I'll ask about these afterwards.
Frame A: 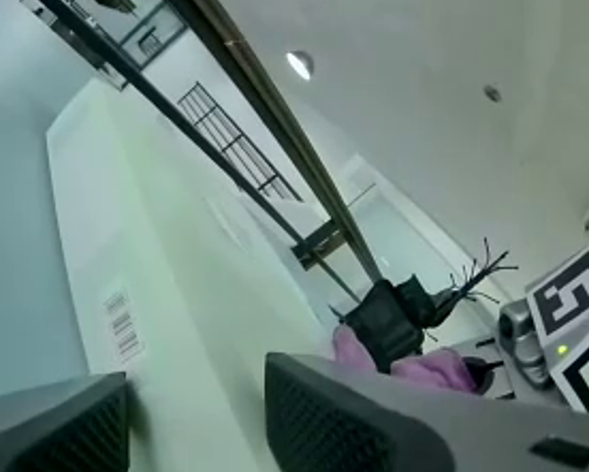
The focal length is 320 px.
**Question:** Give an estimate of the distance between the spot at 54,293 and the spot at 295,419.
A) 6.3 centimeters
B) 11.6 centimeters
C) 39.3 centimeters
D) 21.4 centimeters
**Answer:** B

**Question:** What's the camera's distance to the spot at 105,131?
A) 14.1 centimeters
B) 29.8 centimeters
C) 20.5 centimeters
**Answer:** A

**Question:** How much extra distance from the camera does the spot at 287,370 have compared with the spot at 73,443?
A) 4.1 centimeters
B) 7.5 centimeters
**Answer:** A

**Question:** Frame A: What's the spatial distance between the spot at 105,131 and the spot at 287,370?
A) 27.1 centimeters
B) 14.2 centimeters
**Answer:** B

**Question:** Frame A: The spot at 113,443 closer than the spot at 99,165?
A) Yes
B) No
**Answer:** A

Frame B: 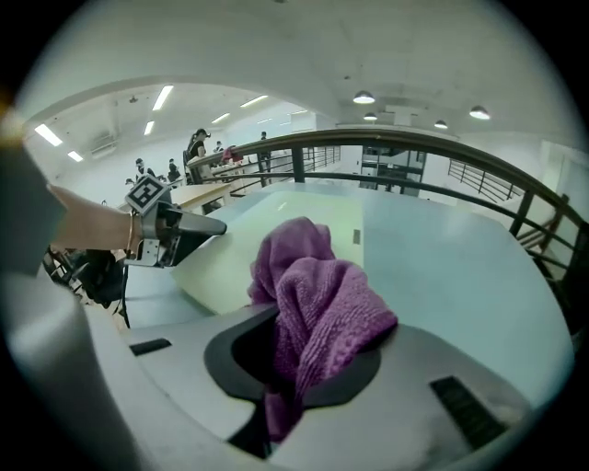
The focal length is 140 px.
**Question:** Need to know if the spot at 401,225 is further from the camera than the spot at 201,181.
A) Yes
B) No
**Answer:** B

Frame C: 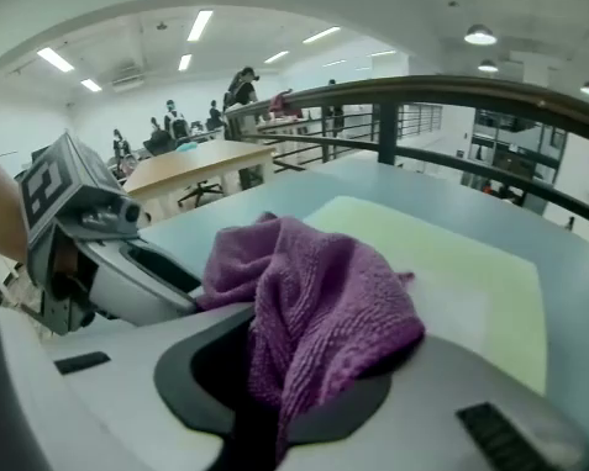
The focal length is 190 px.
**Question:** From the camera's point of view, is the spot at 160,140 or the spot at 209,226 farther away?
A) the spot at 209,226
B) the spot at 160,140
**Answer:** B

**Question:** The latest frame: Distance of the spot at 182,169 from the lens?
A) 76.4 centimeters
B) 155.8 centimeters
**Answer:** A

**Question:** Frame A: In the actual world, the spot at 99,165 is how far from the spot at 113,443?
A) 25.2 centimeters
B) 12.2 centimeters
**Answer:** B

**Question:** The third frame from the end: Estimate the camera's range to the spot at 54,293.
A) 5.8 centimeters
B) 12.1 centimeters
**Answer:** B

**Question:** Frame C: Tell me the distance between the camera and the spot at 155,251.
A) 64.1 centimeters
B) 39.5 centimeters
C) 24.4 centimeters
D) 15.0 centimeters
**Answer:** D

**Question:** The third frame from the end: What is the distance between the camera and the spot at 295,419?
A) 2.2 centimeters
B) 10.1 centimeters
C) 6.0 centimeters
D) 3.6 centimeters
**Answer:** B

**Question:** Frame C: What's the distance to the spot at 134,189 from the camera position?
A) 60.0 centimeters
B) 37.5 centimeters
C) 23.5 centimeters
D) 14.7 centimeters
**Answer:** A

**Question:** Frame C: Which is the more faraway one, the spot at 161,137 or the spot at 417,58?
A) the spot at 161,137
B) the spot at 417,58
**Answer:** B

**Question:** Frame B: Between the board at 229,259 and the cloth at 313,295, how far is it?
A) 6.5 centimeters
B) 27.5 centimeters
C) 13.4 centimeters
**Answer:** C

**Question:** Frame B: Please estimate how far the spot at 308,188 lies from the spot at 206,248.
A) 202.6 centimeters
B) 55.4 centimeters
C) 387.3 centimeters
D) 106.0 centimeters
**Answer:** B

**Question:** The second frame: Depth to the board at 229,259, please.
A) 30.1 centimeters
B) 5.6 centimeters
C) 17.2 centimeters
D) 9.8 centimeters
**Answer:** C

